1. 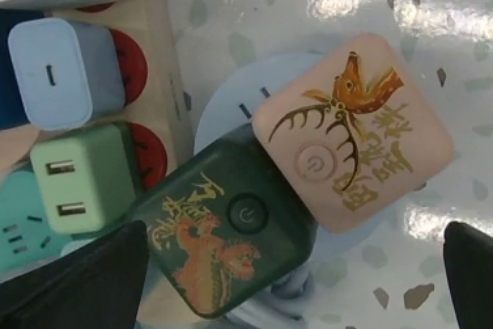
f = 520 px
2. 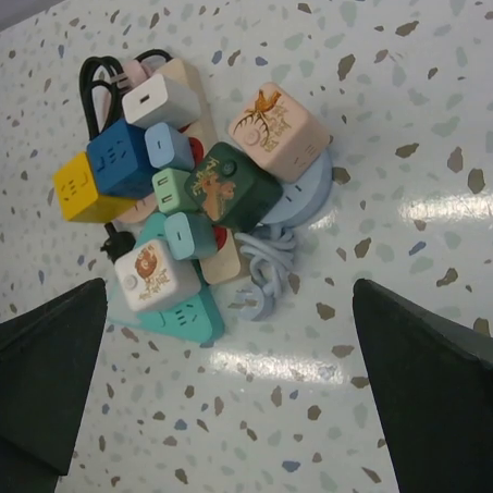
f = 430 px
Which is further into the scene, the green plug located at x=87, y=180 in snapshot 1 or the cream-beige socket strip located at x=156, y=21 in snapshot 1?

the cream-beige socket strip

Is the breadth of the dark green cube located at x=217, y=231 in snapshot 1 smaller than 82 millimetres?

yes

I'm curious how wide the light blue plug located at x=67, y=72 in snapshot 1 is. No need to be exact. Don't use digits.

forty-six millimetres

